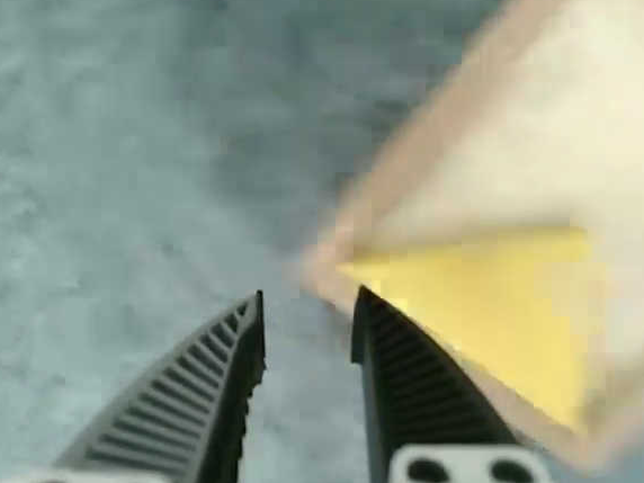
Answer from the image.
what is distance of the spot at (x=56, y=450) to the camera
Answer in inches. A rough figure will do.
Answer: 7 inches.
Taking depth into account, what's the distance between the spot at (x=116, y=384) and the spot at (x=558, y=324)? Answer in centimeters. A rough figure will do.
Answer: 15 centimeters.
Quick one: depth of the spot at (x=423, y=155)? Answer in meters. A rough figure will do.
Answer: 0.15 meters.
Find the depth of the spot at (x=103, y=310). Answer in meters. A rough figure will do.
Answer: 0.17 meters.
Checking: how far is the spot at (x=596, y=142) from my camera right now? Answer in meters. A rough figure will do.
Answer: 0.15 meters.
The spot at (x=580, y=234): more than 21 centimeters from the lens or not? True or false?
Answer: False.
